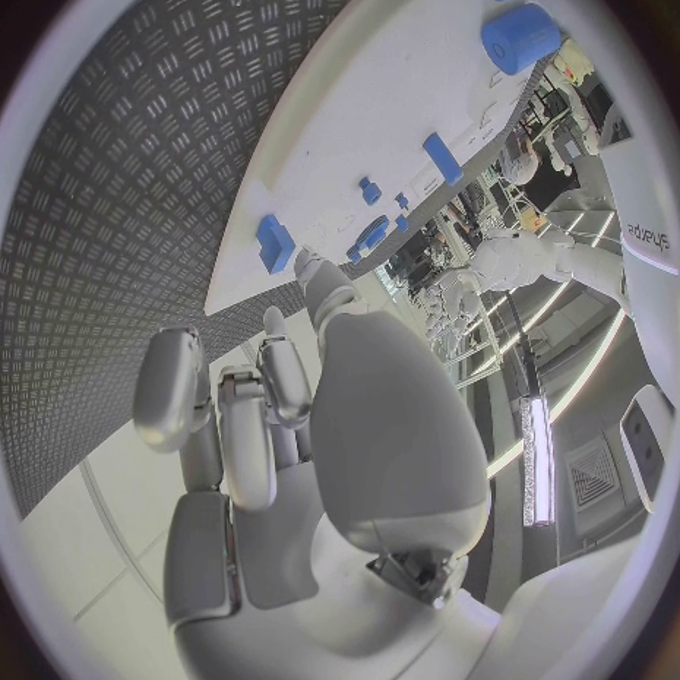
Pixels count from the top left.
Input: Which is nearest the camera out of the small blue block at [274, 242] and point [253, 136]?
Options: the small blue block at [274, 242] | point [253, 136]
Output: point [253, 136]
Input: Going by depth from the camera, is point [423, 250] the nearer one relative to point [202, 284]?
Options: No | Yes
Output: No
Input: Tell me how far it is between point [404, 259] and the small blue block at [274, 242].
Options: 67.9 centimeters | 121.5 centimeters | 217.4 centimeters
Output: 217.4 centimeters
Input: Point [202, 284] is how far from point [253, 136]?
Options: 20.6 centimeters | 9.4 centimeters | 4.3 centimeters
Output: 9.4 centimeters
